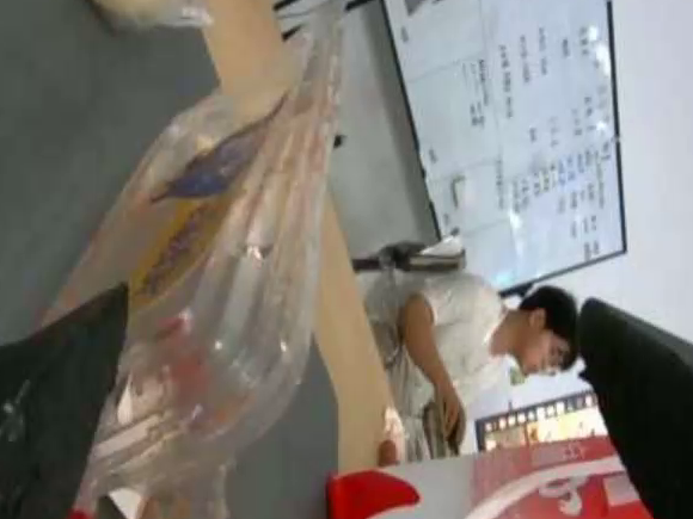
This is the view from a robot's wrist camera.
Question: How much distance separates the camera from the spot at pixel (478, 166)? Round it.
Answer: About 331 centimetres from the camera.

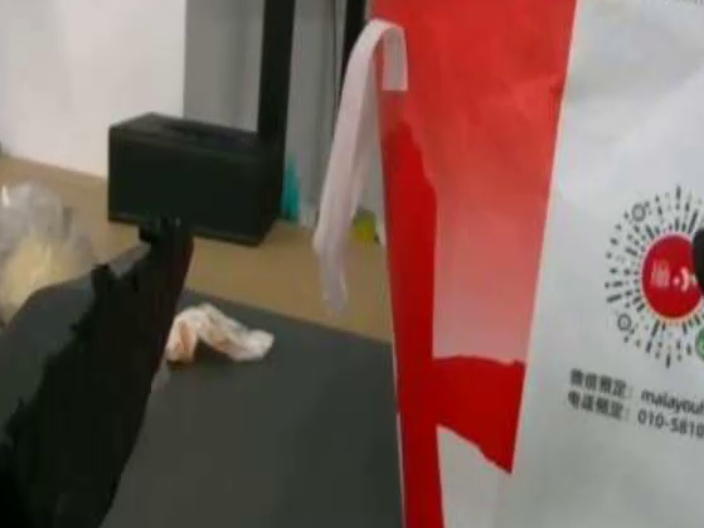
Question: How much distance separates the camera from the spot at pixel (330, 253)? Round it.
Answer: About 30 centimetres from the camera.

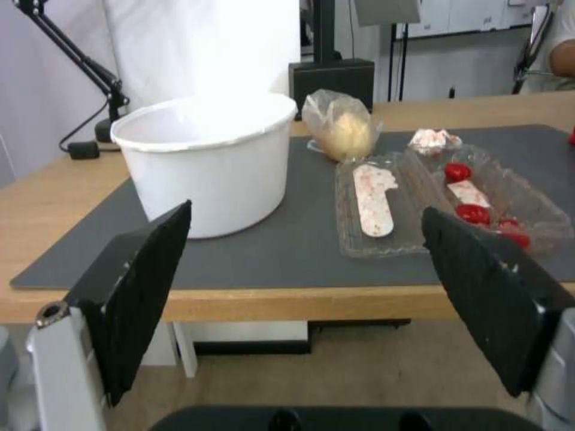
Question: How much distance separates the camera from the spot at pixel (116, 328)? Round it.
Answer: About 8 centimetres from the camera.

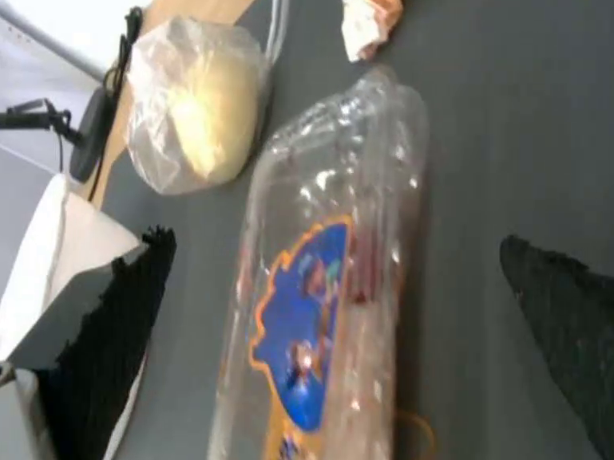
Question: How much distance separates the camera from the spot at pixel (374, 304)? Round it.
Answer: About 16 centimetres from the camera.

